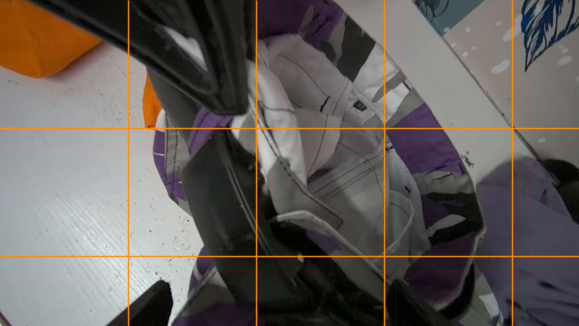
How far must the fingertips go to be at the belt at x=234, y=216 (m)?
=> 0.039
